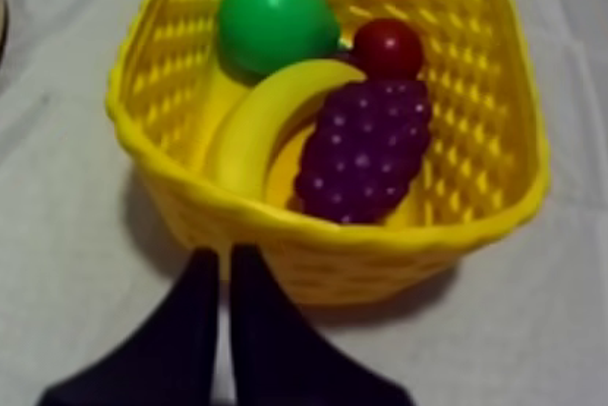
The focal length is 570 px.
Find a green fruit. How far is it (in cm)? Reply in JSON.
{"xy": [277, 22], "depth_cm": 31.8}
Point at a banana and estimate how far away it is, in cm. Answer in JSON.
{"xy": [284, 100], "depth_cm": 31.0}
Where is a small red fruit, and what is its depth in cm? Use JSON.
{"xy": [387, 50], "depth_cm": 33.7}
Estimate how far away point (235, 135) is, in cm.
29.3
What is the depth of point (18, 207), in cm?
28.8
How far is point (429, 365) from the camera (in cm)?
25.9
